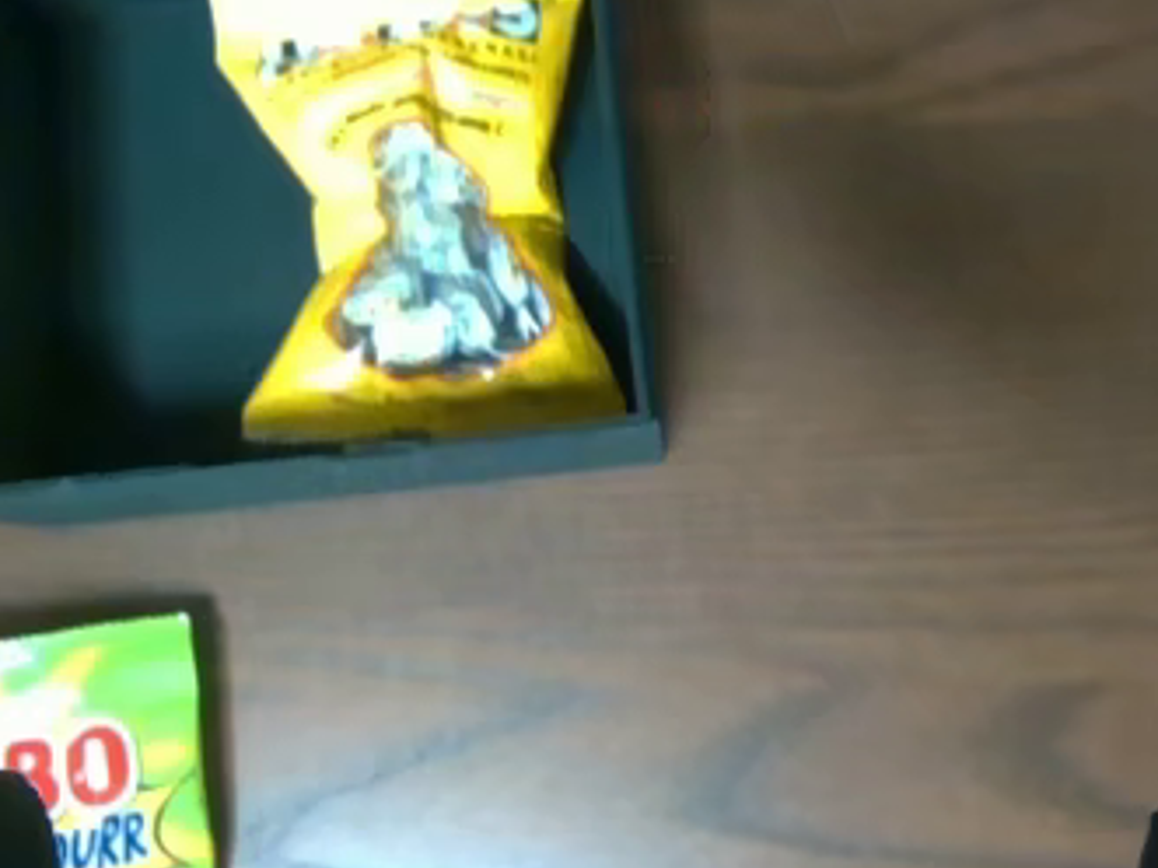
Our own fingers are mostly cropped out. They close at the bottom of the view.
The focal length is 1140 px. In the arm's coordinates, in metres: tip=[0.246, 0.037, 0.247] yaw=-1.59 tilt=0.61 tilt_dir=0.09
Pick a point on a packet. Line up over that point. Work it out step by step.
Packet: at (393, 43)
Where the gripper would land: (653, 706)
Error right in the image: about -0.074 m
Error up in the image: about 0.193 m
Image right, in the arm's axes = (cos(yaw), sin(yaw)) = (cos(-1.59), sin(-1.59)) = (-0.019, -1.000)
Image up, in the arm's axes = (-sin(yaw), cos(yaw)) = (1.000, -0.019)
Move = error right * image right + error up * image up = -0.074 * (-0.019, -1.000) + 0.193 * (1.000, -0.019) = (0.194, 0.070) m
Goal = tip + move = (0.246, 0.037) + (0.194, 0.070) = (0.440, 0.107) m
Distance to move = sqrt(0.194^2 + 0.070^2) = 0.206 m
Already lined up (within 0.02 m)? 0.206 >= 0.02, so no
